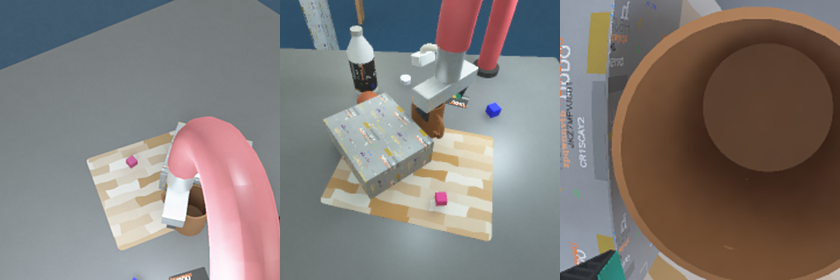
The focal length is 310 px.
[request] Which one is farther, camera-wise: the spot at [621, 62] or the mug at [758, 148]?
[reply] The mug at [758, 148]
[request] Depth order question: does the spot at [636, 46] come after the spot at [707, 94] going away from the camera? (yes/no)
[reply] No
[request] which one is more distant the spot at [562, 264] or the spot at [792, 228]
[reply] The spot at [562, 264]
